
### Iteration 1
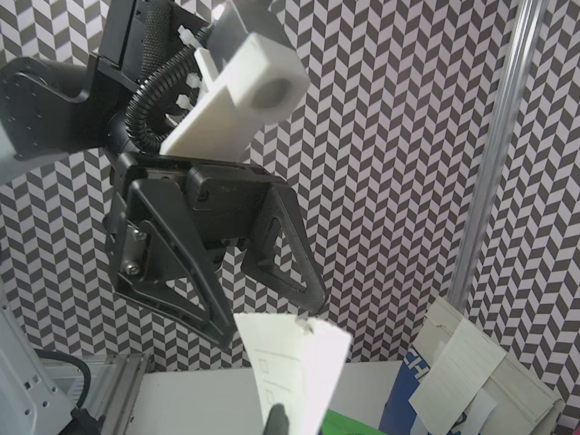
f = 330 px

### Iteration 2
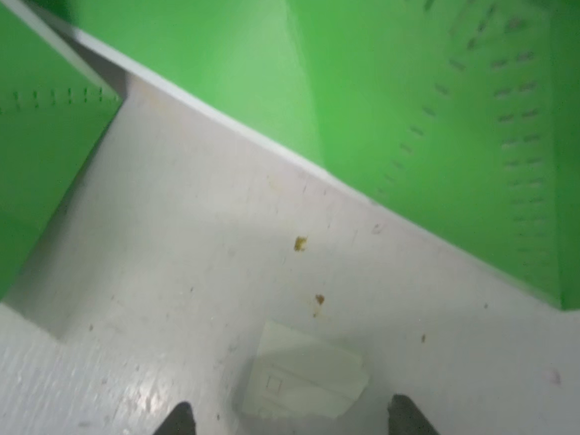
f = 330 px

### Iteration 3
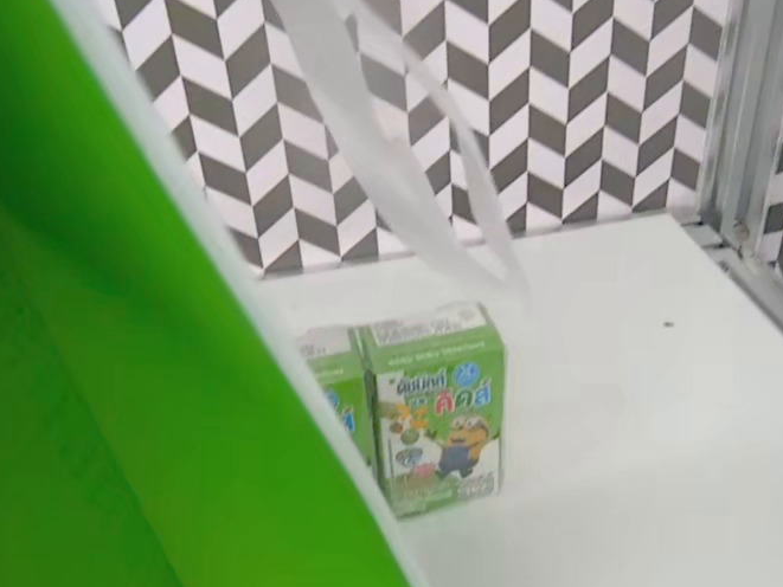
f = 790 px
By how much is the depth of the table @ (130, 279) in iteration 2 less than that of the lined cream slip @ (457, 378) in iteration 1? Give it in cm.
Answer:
30.6
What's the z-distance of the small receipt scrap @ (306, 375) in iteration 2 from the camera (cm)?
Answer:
10.4
